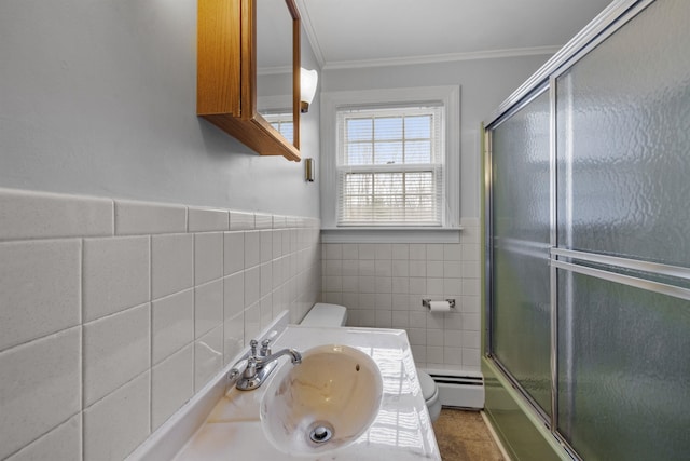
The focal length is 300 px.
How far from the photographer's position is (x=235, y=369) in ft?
2.59

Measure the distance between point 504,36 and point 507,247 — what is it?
49.8 inches

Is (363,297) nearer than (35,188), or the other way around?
(35,188)

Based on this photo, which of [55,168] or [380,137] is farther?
[380,137]

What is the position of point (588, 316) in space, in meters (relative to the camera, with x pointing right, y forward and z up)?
(0.88, 1.09, -0.31)

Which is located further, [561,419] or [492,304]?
[492,304]

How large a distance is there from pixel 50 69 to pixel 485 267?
208 cm

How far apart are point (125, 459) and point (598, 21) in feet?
5.45

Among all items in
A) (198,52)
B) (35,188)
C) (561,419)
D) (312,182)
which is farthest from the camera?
(312,182)

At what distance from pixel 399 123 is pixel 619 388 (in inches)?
69.5

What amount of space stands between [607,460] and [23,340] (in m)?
1.54

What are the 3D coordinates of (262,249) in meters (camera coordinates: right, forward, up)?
(-0.28, 1.02, -0.07)

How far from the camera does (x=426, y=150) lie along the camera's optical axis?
2.09 meters

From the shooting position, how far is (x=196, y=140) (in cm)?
69

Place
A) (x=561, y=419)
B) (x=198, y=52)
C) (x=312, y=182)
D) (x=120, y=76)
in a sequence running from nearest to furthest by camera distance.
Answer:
(x=120, y=76), (x=198, y=52), (x=561, y=419), (x=312, y=182)

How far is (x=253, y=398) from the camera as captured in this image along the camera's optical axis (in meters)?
0.74

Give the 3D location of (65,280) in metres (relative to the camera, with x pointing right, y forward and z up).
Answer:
(-0.36, 0.39, -0.06)

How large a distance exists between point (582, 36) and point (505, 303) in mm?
1309

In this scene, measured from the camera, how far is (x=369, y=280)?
209 cm

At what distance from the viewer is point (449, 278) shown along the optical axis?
6.61ft

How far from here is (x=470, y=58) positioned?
1996 mm

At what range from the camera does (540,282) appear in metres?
1.39

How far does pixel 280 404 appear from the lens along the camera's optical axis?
2.72ft
